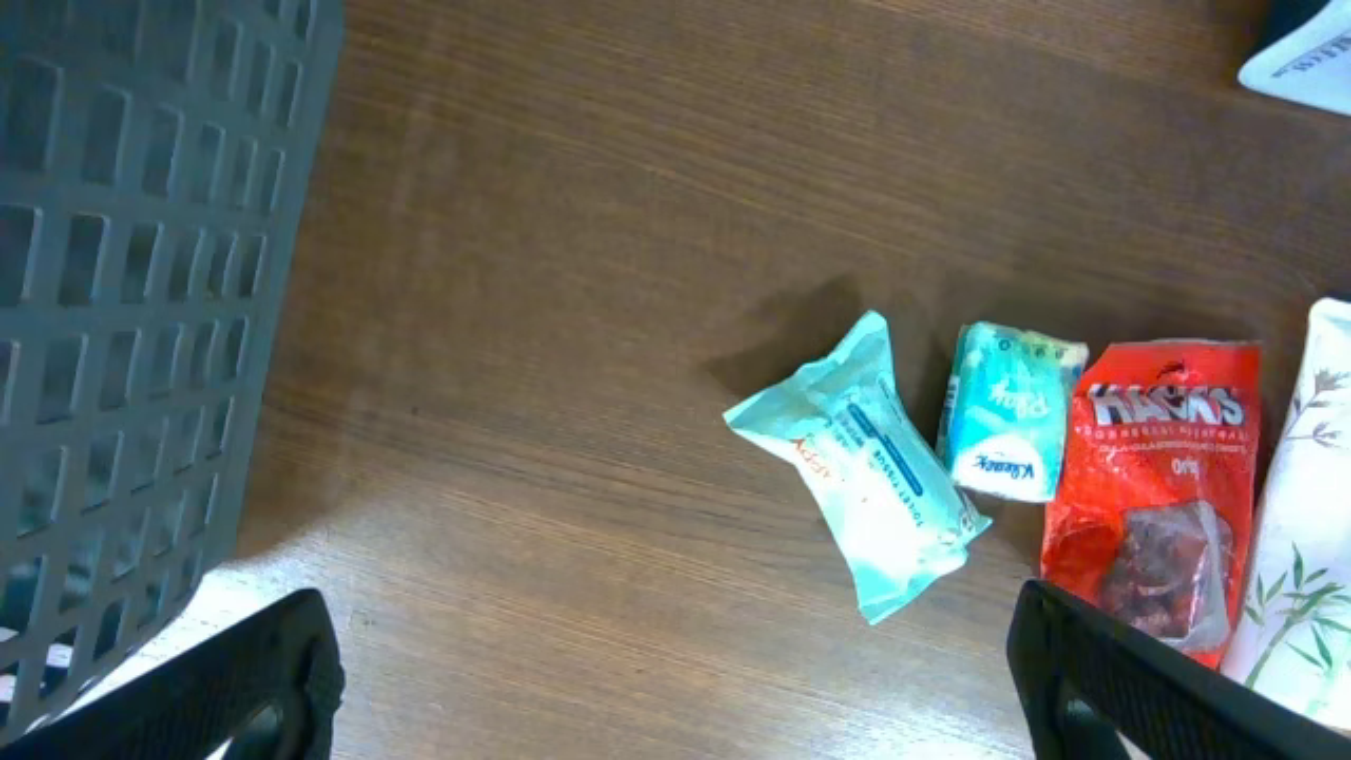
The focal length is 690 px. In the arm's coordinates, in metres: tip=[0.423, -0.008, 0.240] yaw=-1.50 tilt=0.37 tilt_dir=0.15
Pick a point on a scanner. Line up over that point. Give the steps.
Scanner: pixel (1305, 51)
Going straight down, the gripper lands at: (692, 406)
Gap right in the image: about 0.255 m
Gap up in the image: about 0.156 m
Image right, in the arm's axes = (cos(yaw), sin(yaw)) = (cos(-1.50), sin(-1.50)) = (0.071, -0.997)
Image up, in the arm's axes = (-sin(yaw), cos(yaw)) = (0.997, 0.071)
Move = gap right * image right + gap up * image up = 0.255 * (0.071, -0.997) + 0.156 * (0.997, 0.071) = (0.174, -0.243) m
Target = tip + move = (0.423, -0.008) + (0.174, -0.243) = (0.597, -0.251) m
Distance to move = sqrt(0.174^2 + (-0.243)^2) = 0.299 m
Already lined up (within 0.02 m)? 0.299 >= 0.02, so no
